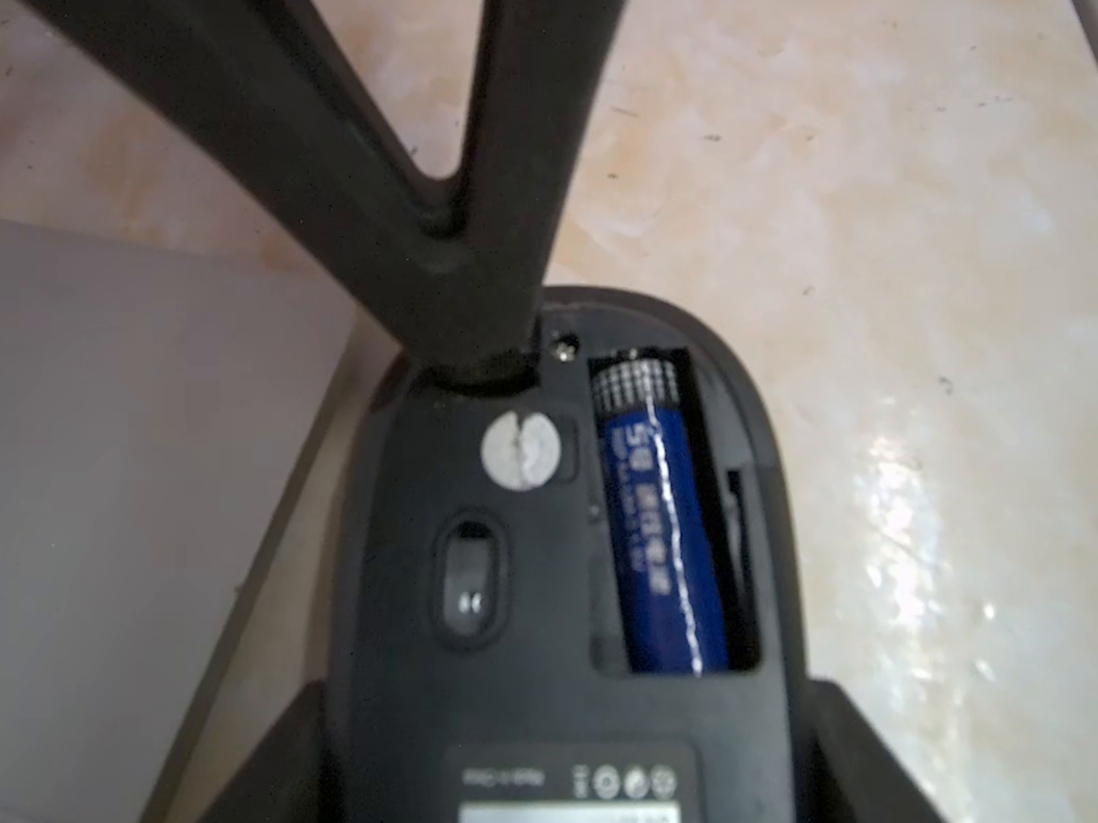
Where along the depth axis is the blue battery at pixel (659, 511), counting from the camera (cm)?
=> 8.5
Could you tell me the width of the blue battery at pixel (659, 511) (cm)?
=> 1.1
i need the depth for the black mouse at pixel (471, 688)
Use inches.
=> 3.0
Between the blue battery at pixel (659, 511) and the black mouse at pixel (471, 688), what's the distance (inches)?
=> 1.1
